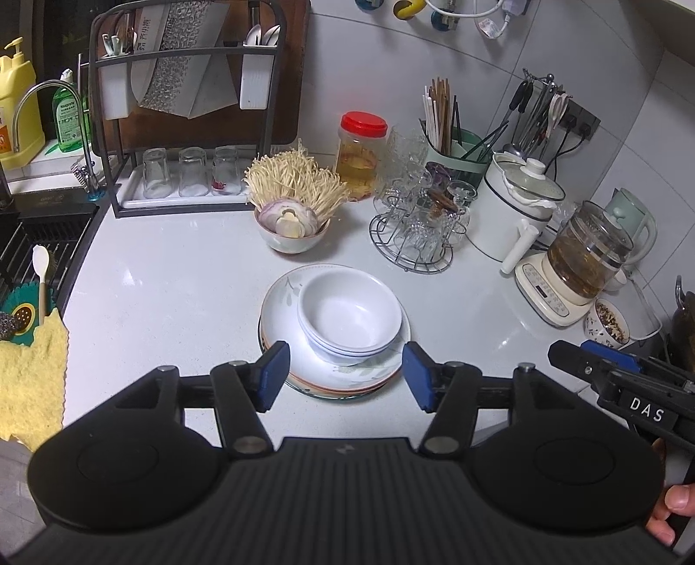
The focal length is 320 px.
Q: At what distance from the camera does pixel (602, 202) appear? Roughly is fine.
A: Roughly 92cm.
Q: how far away is pixel (228, 355) from the camera in this shot
Roughly is fine.
A: It's roughly 38cm from the lens.
Q: From the camera, how far is pixel (430, 242)? Roughly is fine.
A: Its depth is about 51cm.
Q: the depth at pixel (88, 277)? Roughly is fine.
A: It's roughly 39cm from the lens.
Q: How far does pixel (556, 429) lie from the point of view of this shot? Roughly is fine.
A: Pixel (556, 429) sits about 6cm away.
Q: Tell me the distance between the camera and pixel (178, 30). Roughly is fine.
A: Close to 31cm.
